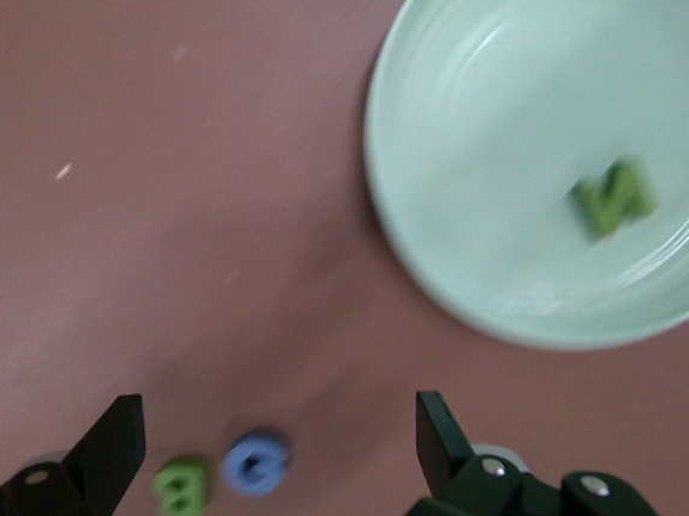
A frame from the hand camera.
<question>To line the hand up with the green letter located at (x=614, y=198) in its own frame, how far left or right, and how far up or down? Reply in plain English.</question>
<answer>Aligning the claw with the green letter located at (x=614, y=198) in the end effector's frame takes 6.2 in right and 2.7 in up.</answer>
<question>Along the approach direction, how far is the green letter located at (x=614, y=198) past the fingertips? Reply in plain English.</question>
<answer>The axial distance from the jaws to the green letter located at (x=614, y=198) is 2.5 in.</answer>
